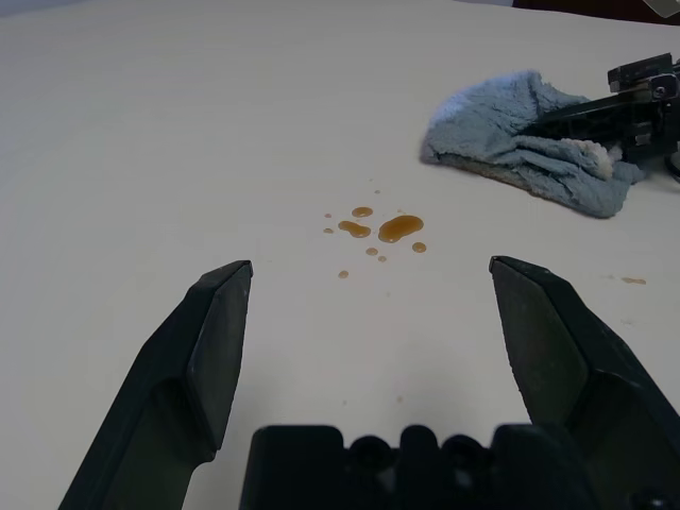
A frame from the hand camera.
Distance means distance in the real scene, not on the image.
<question>What's the spatial distance between the point at (509,269) and the point at (205,396)?</question>
<answer>0.082 meters</answer>
<question>Answer this for the image: the point at (205,396) closer to the camera than the point at (509,269)?</question>
<answer>yes</answer>
<question>Estimate how far from the lens the point at (135,391) is.</question>
<answer>0.073 meters</answer>
<question>What distance separates the point at (582,326) from the camera?</question>
<answer>0.086 meters</answer>
<question>The point at (549,362): less than 0.04 meters from camera?</question>
<answer>no</answer>
